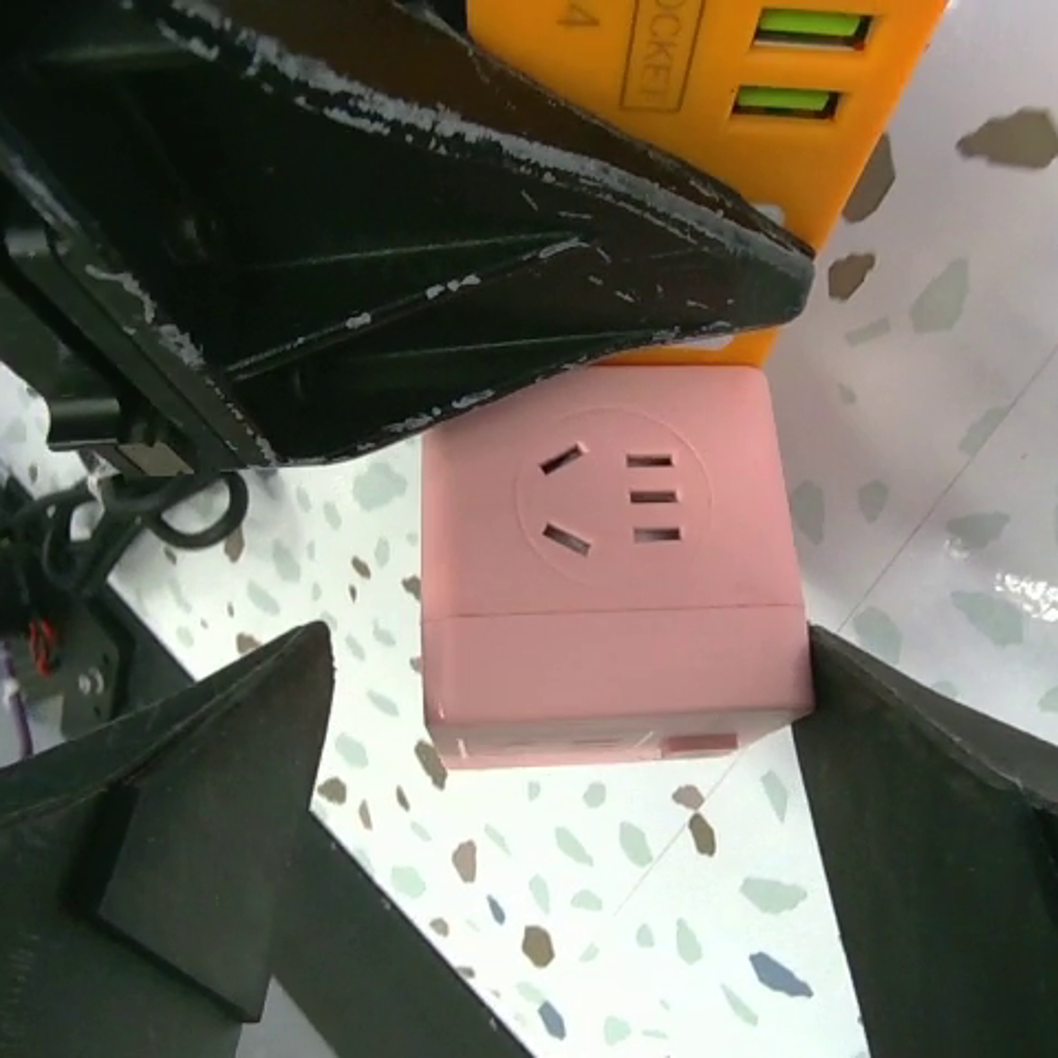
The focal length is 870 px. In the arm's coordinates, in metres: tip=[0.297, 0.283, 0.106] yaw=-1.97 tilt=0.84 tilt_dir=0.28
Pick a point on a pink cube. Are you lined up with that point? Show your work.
Pink cube: at (611, 565)
Where the gripper would land if it went straight down: (555, 646)
Error right in the image ≈ 0.015 m
Error up in the image ≈ 0.019 m
Image right, in the arm's axes = (cos(yaw), sin(yaw)) = (cos(-1.97), sin(-1.97)) = (-0.389, -0.921)
Image up, in the arm's axes = (-sin(yaw), cos(yaw)) = (0.921, -0.389)
Move = error right × image right + error up × image up = 0.015 × (-0.389, -0.921) + 0.019 × (0.921, -0.389) = (0.012, -0.021) m
Goal = tip + move = (0.297, 0.283) + (0.012, -0.021) = (0.309, 0.262) m
Length of the move = √(0.012² + (-0.021)²) = 0.024 m
Lined up (within 0.02 m)? 0.024 ≥ 0.02, so no
